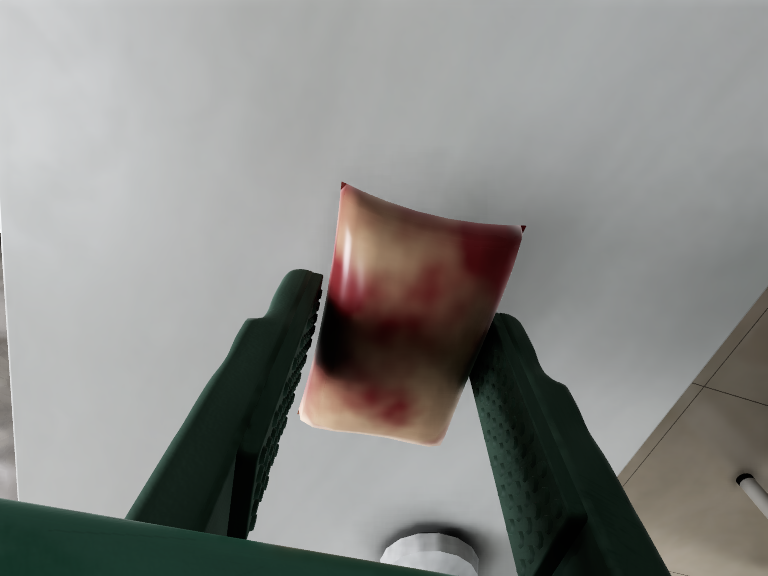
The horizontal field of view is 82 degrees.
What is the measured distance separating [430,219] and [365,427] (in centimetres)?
6.3

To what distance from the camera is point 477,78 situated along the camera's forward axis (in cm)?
15.2

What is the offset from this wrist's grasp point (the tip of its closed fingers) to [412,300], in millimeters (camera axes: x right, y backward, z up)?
(2, 37, 4)

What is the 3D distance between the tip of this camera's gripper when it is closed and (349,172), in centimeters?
5.7

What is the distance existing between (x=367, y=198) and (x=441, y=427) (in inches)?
2.82

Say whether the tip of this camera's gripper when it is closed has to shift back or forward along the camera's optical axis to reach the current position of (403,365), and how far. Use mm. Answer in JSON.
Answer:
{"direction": "back", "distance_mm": 31}

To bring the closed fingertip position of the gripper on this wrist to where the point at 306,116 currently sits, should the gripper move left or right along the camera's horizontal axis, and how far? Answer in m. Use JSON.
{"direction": "left", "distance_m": 0.033}

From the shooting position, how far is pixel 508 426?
102mm

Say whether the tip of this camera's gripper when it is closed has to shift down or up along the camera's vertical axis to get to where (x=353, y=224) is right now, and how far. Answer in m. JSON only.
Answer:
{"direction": "up", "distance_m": 0.022}

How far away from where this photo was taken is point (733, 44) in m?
0.146

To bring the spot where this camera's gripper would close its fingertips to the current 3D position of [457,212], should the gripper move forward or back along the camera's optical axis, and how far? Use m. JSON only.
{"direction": "forward", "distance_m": 0.026}

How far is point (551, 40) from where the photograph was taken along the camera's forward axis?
0.480 ft

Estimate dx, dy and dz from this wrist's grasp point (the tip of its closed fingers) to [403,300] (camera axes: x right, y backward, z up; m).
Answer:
(0.000, 0.037, 0.004)

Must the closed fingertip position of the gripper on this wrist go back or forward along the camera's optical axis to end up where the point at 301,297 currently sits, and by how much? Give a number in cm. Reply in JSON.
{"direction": "back", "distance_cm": 3.1}

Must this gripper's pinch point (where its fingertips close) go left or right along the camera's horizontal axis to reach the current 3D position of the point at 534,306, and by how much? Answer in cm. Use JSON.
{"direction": "right", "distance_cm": 6.0}

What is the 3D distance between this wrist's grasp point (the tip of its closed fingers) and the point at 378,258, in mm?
41

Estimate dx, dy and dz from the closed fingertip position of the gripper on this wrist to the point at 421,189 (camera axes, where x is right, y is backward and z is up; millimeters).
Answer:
(10, -23, 44)

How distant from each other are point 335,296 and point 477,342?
39 mm

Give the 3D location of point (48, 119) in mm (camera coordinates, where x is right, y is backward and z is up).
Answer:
(-122, -161, 61)

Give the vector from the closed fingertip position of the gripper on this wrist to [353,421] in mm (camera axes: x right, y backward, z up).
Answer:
(-14, 18, -32)
